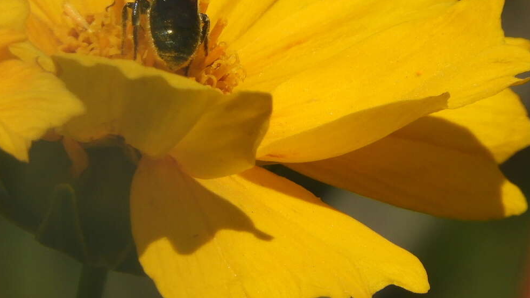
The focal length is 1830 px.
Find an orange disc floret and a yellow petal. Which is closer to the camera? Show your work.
Orange disc floret: at (120, 44), depth ≈ 12.8 cm
Yellow petal: at (255, 249), depth ≈ 10.6 cm
Comparison: 10.6 < 12.8
Closer to the camera: yellow petal
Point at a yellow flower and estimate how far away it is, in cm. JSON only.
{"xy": [271, 11], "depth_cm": 13.2}
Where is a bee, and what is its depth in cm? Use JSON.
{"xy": [168, 8], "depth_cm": 12.1}
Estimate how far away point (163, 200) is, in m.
0.104
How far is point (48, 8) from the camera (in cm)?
12.9
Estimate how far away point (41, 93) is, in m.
0.093
